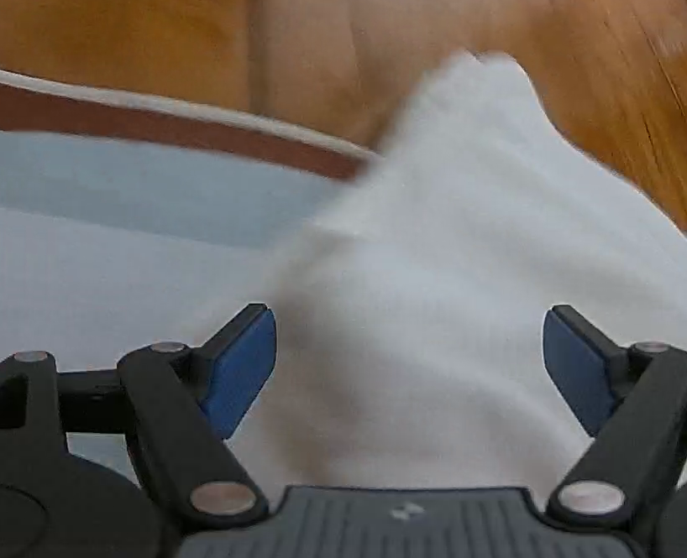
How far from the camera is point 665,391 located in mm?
83

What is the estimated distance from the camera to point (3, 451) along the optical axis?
0.070 metres

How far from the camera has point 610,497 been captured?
6.4 cm

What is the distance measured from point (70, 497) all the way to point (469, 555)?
4.4 cm

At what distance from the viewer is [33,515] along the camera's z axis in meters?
0.060

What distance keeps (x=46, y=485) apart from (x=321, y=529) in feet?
0.107

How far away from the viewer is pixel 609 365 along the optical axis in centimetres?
9.9

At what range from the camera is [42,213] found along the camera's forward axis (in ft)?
0.539

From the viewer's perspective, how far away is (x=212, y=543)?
2.38 inches

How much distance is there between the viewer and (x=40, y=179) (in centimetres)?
16.7

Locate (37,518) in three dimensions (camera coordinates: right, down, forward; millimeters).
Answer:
(-34, 27, 60)

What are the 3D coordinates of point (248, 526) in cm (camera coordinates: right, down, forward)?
(-1.1, 2.7, 6.5)

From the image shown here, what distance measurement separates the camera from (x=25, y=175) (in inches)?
6.49

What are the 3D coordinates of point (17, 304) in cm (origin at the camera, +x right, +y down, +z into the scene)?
(-8.8, 0.9, 15.2)

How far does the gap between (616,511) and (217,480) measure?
0.150ft
